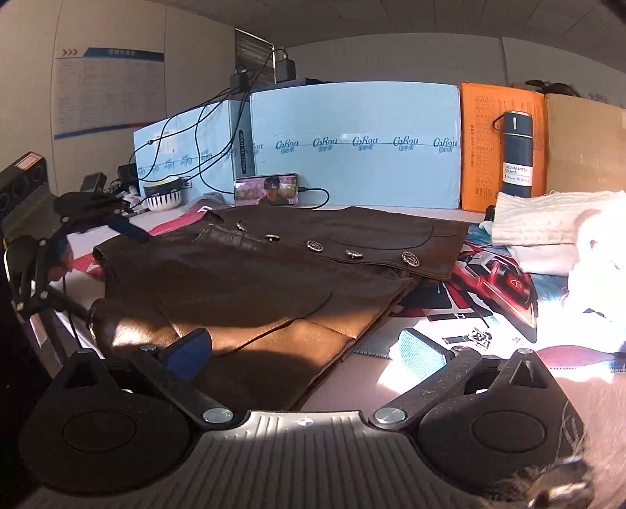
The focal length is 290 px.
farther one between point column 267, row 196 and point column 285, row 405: point column 267, row 196
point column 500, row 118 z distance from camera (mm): 445
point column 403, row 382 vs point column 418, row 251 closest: point column 403, row 382
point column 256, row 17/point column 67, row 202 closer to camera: point column 67, row 202
